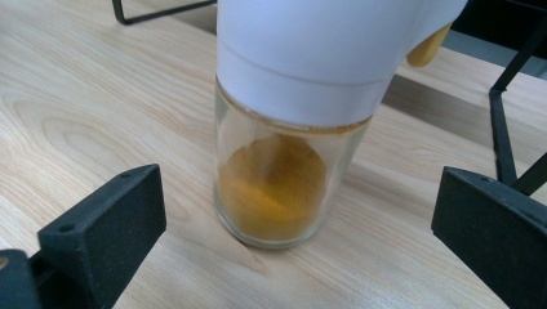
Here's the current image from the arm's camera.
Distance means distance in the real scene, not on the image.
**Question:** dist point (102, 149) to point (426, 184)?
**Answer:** 21.7 cm

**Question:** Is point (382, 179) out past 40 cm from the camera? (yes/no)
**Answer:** No

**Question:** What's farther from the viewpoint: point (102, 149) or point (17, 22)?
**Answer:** Point (17, 22)

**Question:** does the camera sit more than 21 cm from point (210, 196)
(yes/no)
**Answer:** No

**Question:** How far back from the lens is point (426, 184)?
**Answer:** 19.7 cm

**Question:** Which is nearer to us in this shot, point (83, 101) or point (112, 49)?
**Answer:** Point (83, 101)

